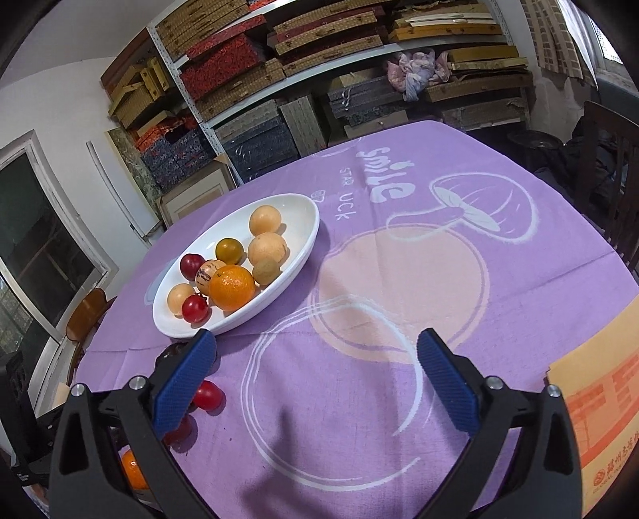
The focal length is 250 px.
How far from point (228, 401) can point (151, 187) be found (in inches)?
70.93

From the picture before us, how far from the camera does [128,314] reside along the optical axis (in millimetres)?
401

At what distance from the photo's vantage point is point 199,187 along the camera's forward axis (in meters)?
1.325

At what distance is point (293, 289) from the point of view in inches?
9.78

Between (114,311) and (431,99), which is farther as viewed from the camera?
(431,99)

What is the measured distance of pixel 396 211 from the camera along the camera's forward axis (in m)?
0.276

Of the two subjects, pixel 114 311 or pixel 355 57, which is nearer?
pixel 114 311

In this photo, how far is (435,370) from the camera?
0.086 m

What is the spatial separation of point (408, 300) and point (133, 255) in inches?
64.64

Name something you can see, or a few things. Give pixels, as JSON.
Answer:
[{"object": "yellow envelope", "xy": [599, 418]}]

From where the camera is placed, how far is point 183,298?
270mm

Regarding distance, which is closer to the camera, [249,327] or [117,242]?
[249,327]

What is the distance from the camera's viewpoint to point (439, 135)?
415mm

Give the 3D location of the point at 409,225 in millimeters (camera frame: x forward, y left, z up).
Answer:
(248, -101, 40)

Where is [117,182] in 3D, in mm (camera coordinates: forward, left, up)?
(1152, 1296, 527)

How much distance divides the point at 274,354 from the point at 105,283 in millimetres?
1479

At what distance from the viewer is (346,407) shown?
0.458 ft

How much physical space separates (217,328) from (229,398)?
0.063m
